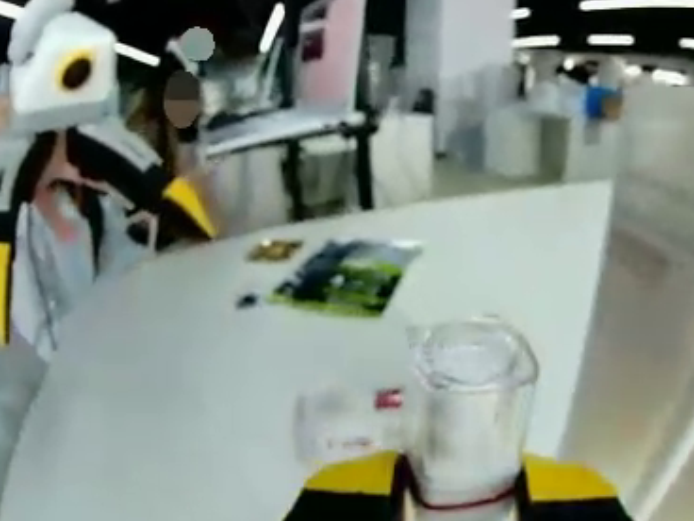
1. Find the depth of the tube near x=685, y=291. I need it in centimeters.
6 centimetres
2. distance from the spot at pixel x=630, y=342 to the spot at pixel x=566, y=110 in centimeters?
326 centimetres
3. From where this photo was taken, how far away is the spot at pixel x=204, y=376 in centimeters?
28 centimetres
4. I'd like the distance from the camera to the spot at pixel x=502, y=129. I need it in centimeters.
341 centimetres
5. How far does the spot at pixel x=566, y=110 lie from the point of view of this shot in centimeters?
265 centimetres
6. How much further from the camera does the spot at pixel x=498, y=259 appear to be than the spot at pixel x=659, y=216 in centimeters?
33 centimetres
